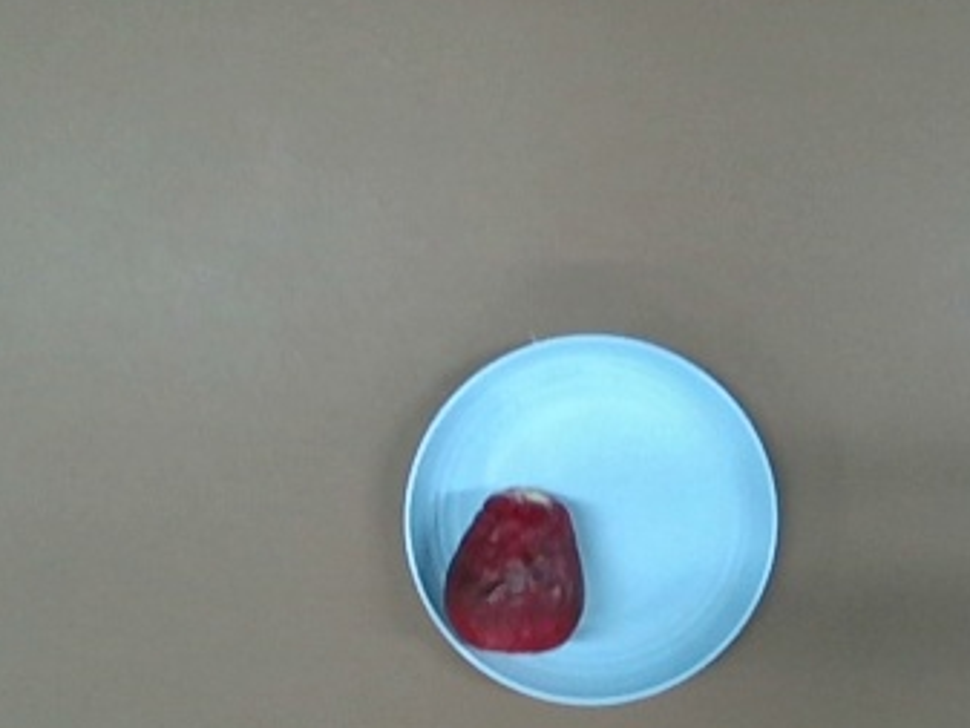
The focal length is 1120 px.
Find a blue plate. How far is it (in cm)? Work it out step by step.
Pixel: (663, 479)
Edges: (404, 519), (778, 519)
Span in the image = 778 - 404 = 374 px
Real span ~ 20.0 cm
Distance = focal length * real span / span in the image = 1120 * 20.0 / 374 = 59.9 cm
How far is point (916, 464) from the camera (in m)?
0.62
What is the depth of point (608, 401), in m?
0.61
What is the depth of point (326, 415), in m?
0.62
